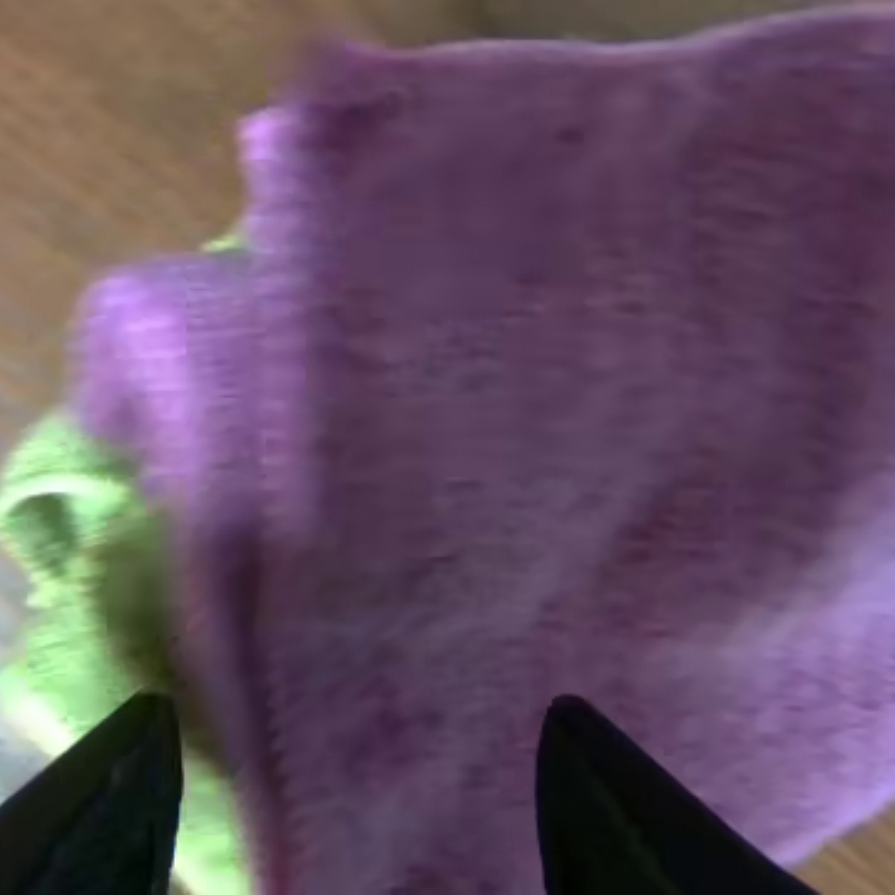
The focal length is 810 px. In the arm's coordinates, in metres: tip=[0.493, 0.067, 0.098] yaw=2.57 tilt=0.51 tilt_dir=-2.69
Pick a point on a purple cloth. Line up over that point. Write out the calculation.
Purple cloth: pixel (607, 423)
Spot straight below the gripper: (310, 690)
Offset right in the picture ≈ 0.045 m
Offset up in the picture ≈ 0.037 m
Picture right, in the arm's axes = (cos(yaw), sin(yaw)) = (cos(2.57), sin(2.57)) = (-0.841, 0.541)
Picture up, in the arm's axes = (-sin(yaw), cos(yaw)) = (-0.541, -0.841)
Move = offset right × picture right + offset up × picture up = 0.045 × (-0.841, 0.541) + 0.037 × (-0.541, -0.841) = (-0.058, -0.007) m
New position = tip + move = (0.493, 0.067) + (-0.058, -0.007) = (0.435, 0.060) m
Distance to move = √((-0.058)² + (-0.007)²) = 0.058 m
Lined up before moving (within 0.02 m)? 0.058 ≥ 0.02, so no
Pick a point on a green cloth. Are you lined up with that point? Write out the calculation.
Green cloth: pixel (65, 670)
Spot straight below the gripper: (310, 690)
Offset right in the picture ≈ -0.033 m
Offset up in the picture ≈ 0.001 m
Picture right, in the arm's axes = (cos(yaw), sin(yaw)) = (cos(2.57), sin(2.57)) = (-0.841, 0.541)
Picture up, in the arm's axes = (-sin(yaw), cos(yaw)) = (-0.541, -0.841)
Move = offset right × picture right + offset up × picture up = -0.033 × (-0.841, 0.541) + 0.001 × (-0.541, -0.841) = (0.027, -0.019) m
New position = tip + move = (0.493, 0.067) + (0.027, -0.019) = (0.520, 0.048) m
Distance to move = √(0.027² + (-0.019)²) = 0.033 m
Lined up (within 0.02 m)? 0.033 ≥ 0.02, so no
